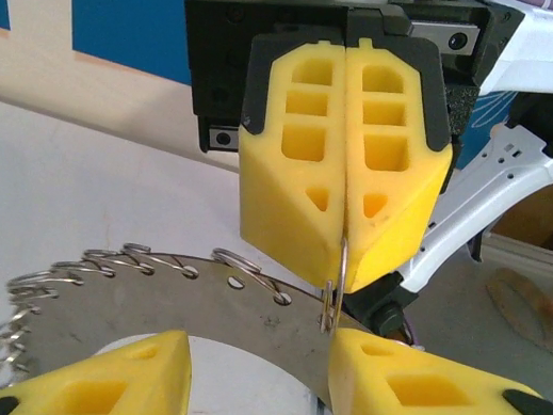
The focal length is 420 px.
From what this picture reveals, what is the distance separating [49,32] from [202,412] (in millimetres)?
643

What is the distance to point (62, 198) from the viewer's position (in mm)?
606

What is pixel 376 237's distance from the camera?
8.8 cm

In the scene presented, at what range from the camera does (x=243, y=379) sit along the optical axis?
1.590 ft

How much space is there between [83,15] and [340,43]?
0.686 m

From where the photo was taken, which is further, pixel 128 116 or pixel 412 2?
pixel 128 116

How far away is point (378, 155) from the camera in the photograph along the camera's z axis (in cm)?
10.2

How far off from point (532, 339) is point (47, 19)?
3.044ft

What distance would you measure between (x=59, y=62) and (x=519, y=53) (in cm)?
71.5

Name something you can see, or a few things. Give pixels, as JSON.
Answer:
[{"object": "keyring", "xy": [251, 266]}]

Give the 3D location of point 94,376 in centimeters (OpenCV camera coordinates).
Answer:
(-3.2, 2.9, 7.1)

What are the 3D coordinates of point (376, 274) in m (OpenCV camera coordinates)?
(0.023, 0.015, 0.098)

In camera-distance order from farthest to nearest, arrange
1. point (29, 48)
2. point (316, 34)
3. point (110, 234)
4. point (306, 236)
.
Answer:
point (29, 48)
point (110, 234)
point (316, 34)
point (306, 236)

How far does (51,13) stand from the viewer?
0.658m

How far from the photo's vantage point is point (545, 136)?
1.326ft

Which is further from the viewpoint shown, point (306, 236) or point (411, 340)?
point (411, 340)

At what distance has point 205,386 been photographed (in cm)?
46.5

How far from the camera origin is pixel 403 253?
10.4cm
